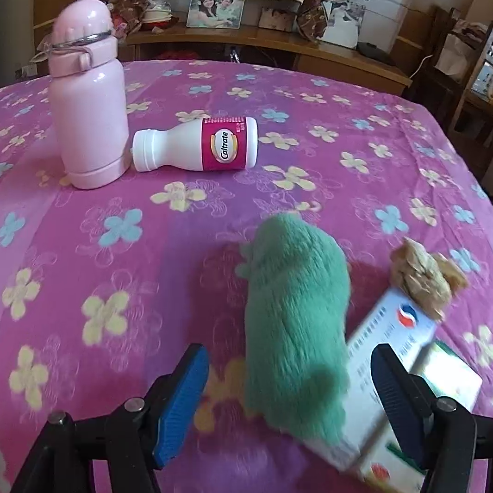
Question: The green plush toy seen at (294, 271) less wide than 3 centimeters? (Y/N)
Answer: N

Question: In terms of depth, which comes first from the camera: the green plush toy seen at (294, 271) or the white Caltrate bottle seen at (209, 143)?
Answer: the green plush toy

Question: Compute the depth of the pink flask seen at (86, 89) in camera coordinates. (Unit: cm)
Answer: ~13.3 centimeters

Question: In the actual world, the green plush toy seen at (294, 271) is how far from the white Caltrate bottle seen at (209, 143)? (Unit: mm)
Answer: ~144 millimeters

